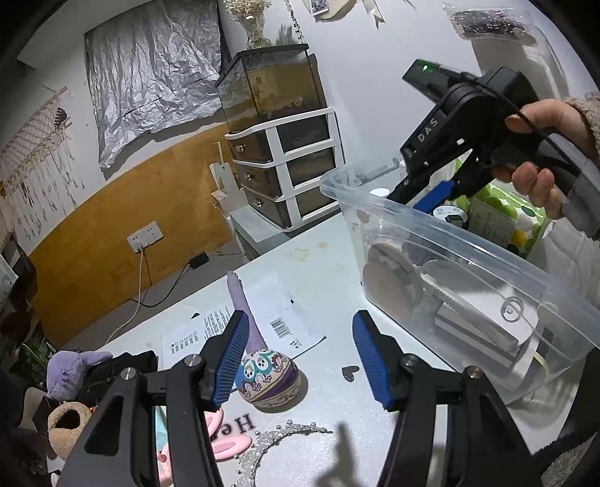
Which is nearer in depth, pixel 281,303 or pixel 354,152?
(A) pixel 354,152
(B) pixel 281,303
-> (B) pixel 281,303
Say the depth of pixel 351,74.
(A) 15.2in
(B) 26.2in
(C) 8.8in
-> (A) 15.2in
between pixel 108,269 and pixel 314,66 which is further from camera
(A) pixel 314,66
(B) pixel 108,269
-> (B) pixel 108,269
I'd like the distance from the camera to pixel 388,109.
(A) 14.7in
(B) 10.1in
(C) 21.5in
-> (A) 14.7in
how far between pixel 281,303 and pixel 108,269
(A) 38.0in
(B) 27.1in
-> (A) 38.0in
How far back from the lens is pixel 296,431?
(A) 4.0in
(B) 8.8in
(C) 1.8in
-> (B) 8.8in
How far is pixel 296,431 away from pixel 354,152?
(A) 12.5in
(B) 84.3in
(C) 44.6in
(D) 23.6in
-> (D) 23.6in
